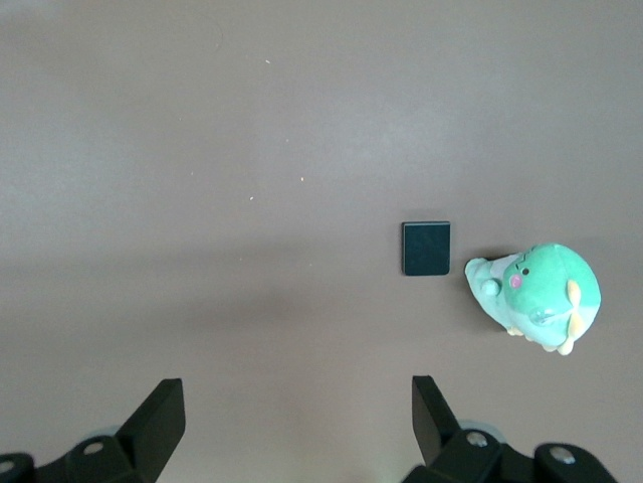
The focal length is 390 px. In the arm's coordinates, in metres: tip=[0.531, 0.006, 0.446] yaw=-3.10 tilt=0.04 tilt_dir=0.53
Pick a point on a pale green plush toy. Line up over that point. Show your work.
Pale green plush toy: pixel (541, 292)
Spot straight below the gripper: (323, 243)
Error right in the picture ≈ 0.255 m
Error up in the picture ≈ -0.040 m
Picture right, in the arm's axes = (cos(yaw), sin(yaw)) = (cos(-3.10), sin(-3.10)) = (-0.999, -0.042)
Picture up, in the arm's axes = (-sin(yaw), cos(yaw)) = (0.042, -0.999)
Move = error right × picture right + error up × picture up = 0.255 × (-0.999, -0.042) + (-0.040) × (0.042, -0.999) = (-0.256, 0.029) m
New position = tip + move = (0.531, 0.006) + (-0.256, 0.029) = (0.275, 0.035) m
Distance to move = √((-0.256)² + 0.029²) = 0.258 m
Lined up to begin with (within 0.02 m)? 0.258 ≥ 0.02, so no
